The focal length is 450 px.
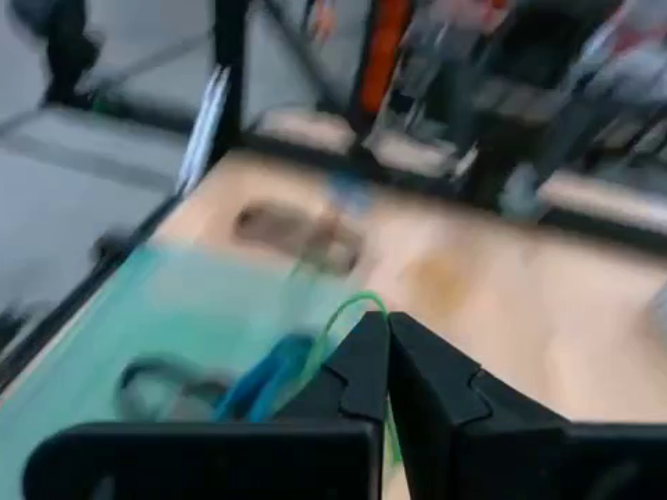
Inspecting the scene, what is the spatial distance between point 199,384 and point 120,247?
0.595ft

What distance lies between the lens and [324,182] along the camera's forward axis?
616 mm

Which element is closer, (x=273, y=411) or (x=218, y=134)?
(x=273, y=411)

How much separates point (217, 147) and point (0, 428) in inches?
16.28

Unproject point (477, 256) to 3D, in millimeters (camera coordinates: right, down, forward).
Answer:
(172, 8, 538)

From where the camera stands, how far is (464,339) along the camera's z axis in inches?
16.82

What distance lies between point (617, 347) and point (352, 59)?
2.300 metres

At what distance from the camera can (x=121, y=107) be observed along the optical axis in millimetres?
651

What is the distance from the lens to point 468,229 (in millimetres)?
583

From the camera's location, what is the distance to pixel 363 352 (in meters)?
0.082

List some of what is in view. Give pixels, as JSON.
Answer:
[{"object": "green rubber band", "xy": [341, 322]}]

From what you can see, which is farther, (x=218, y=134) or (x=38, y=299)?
(x=38, y=299)

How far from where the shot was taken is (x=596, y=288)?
0.526 meters

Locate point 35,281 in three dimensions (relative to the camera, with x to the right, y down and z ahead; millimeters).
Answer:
(-946, 99, 1432)

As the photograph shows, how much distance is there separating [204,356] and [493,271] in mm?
335

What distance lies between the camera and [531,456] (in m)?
0.041

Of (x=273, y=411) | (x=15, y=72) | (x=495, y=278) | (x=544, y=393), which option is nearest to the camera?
(x=273, y=411)

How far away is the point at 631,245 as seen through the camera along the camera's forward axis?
0.593m
